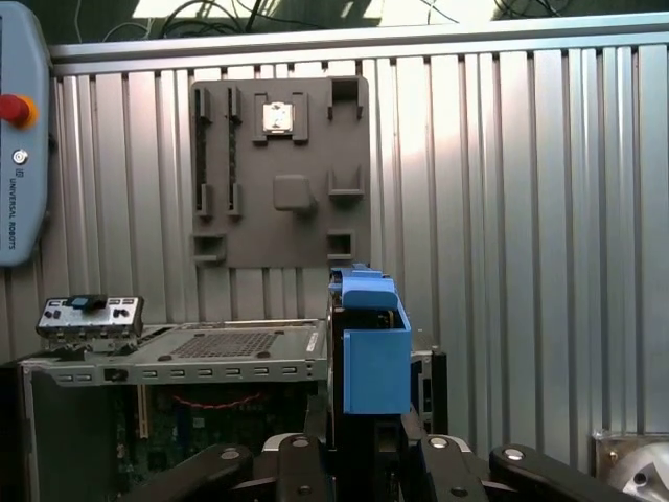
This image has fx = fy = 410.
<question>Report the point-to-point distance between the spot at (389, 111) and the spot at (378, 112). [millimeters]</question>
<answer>12 millimeters</answer>
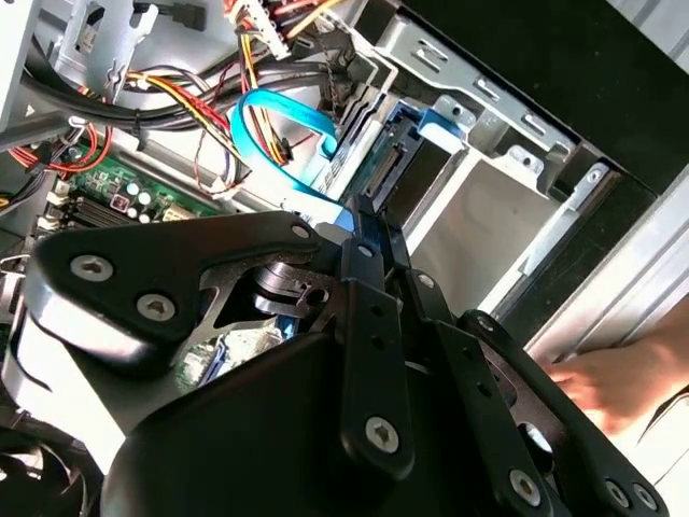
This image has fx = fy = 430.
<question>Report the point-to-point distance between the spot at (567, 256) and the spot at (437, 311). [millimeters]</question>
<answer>84 millimeters</answer>
